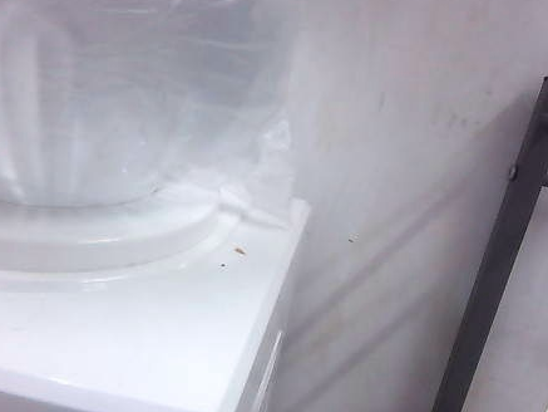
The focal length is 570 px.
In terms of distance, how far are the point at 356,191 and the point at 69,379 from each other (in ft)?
1.001

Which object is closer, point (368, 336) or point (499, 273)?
point (499, 273)

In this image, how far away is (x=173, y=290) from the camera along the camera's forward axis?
27.7 centimetres

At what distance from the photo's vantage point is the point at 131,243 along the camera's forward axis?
0.284 metres

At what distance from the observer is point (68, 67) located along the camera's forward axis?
0.714ft

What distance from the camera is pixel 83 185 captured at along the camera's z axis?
0.857 feet

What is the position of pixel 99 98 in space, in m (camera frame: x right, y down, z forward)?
(-0.068, -0.042, 0.228)

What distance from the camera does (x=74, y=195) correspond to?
0.894ft

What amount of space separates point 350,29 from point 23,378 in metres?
0.328

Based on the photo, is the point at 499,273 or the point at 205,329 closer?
the point at 205,329

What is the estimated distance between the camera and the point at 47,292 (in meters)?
0.256

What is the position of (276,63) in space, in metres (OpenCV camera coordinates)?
(0.001, -0.069, 0.281)

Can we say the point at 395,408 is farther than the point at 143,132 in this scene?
Yes

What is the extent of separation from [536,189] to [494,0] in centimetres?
13.7

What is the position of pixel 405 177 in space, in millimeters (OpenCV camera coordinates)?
(106, -23, 456)

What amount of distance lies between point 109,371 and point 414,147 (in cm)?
30.7

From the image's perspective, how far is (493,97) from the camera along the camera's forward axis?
0.423m

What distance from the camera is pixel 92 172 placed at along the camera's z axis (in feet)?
0.833

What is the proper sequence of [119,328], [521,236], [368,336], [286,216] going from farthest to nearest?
[368,336]
[521,236]
[286,216]
[119,328]

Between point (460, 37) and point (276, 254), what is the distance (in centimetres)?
21.6

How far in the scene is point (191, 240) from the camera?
0.316 meters

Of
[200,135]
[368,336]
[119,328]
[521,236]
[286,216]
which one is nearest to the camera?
[119,328]

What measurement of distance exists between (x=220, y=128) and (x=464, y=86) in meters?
0.235
